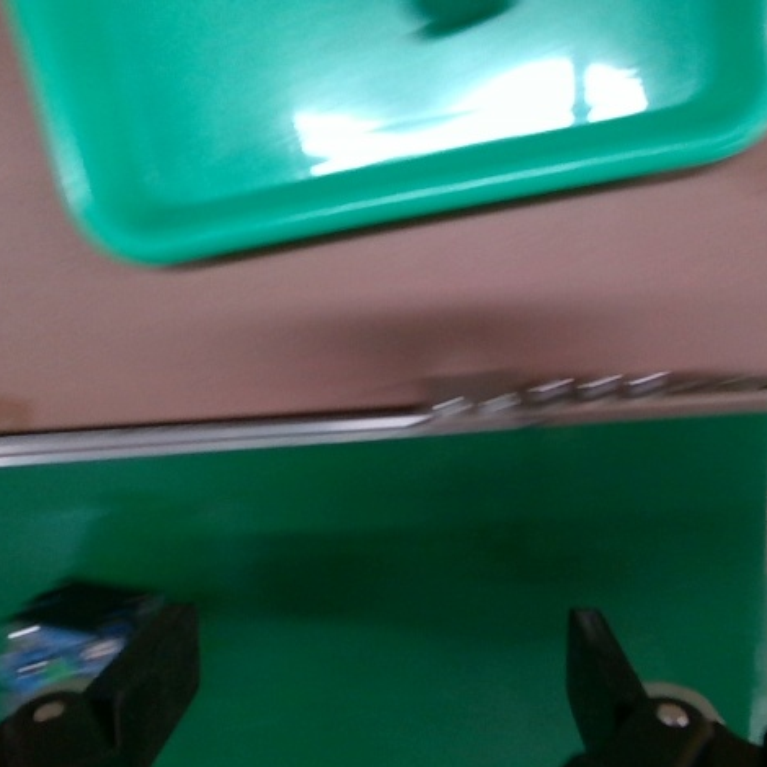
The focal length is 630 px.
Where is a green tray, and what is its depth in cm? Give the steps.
Position in the image: (217, 126)
Endpoints: (46, 132), (762, 132)
Size in the image = 762 − 46 = 716 px
True size ≈ 24.5 cm
Depth = focal length × true size ÷ size in the image = 630 × 24.5 ÷ 716 = 21.6 cm
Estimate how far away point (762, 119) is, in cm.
20.5
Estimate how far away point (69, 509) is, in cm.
20.3
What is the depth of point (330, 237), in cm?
24.6
